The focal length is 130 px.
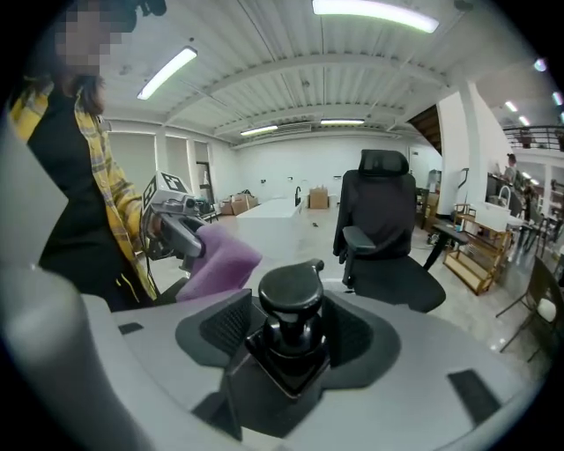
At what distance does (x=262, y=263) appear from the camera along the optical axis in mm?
1610

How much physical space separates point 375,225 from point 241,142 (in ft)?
19.236

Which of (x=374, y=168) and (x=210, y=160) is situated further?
(x=210, y=160)

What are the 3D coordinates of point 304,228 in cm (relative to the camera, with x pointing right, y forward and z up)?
(40.9, 277.7, -4.0)

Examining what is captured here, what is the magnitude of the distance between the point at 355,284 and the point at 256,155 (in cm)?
569.8

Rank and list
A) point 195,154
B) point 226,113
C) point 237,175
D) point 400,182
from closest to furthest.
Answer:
1. point 400,182
2. point 226,113
3. point 195,154
4. point 237,175

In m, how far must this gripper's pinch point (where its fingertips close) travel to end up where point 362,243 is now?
0.441

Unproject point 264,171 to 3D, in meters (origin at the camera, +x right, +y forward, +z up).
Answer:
(-0.834, 5.215, 2.287)

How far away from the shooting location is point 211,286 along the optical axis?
14.8cm

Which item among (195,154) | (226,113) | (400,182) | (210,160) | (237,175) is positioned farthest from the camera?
(237,175)

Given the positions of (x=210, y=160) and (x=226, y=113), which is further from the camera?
(x=210, y=160)

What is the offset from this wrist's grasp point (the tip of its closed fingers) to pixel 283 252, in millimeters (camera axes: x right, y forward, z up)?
(-15, 1560, -273)

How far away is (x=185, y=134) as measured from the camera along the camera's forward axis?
281.1 centimetres

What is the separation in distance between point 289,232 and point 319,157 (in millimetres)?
4138

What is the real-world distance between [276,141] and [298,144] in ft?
2.926

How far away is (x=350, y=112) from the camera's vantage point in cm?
256.8

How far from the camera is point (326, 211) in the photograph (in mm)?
4098

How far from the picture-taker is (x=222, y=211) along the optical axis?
4535mm

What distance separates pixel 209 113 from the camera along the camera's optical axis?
2.492 metres

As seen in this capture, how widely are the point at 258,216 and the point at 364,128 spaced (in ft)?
15.793

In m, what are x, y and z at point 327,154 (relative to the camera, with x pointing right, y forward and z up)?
(1.542, 4.387, 2.634)

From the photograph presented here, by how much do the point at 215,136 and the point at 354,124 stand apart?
466.6 centimetres

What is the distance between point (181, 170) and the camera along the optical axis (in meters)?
3.087

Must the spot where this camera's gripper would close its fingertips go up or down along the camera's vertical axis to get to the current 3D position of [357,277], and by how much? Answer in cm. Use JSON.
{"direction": "down", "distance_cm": 22.3}

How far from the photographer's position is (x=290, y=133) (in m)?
4.147

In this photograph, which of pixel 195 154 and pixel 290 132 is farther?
pixel 290 132

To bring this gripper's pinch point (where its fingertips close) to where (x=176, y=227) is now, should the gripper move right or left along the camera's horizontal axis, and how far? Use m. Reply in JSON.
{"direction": "left", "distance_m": 0.154}
